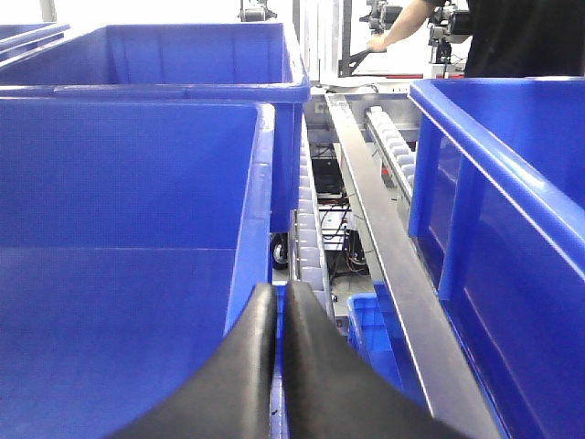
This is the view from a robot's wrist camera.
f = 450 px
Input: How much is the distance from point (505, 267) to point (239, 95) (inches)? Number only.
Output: 10.4
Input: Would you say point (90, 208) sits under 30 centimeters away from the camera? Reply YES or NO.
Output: NO
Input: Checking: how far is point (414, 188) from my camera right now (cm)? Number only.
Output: 47.8
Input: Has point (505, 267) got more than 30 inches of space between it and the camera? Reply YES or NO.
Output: NO
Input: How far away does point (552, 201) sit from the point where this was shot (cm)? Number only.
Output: 22.6
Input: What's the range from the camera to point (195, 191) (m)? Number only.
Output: 0.442
